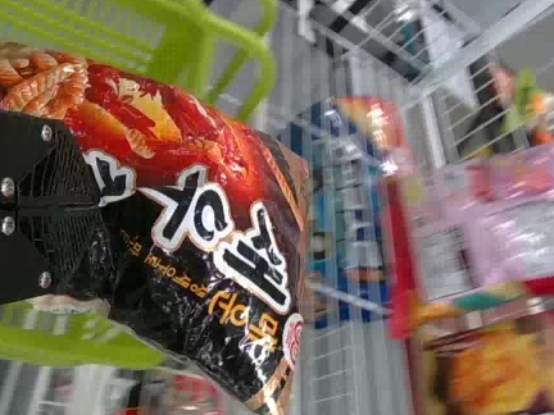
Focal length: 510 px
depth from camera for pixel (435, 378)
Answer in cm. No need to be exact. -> 39
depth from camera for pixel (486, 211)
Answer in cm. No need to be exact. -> 41
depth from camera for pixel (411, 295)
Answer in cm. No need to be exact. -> 41
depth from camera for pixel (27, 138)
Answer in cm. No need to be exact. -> 13
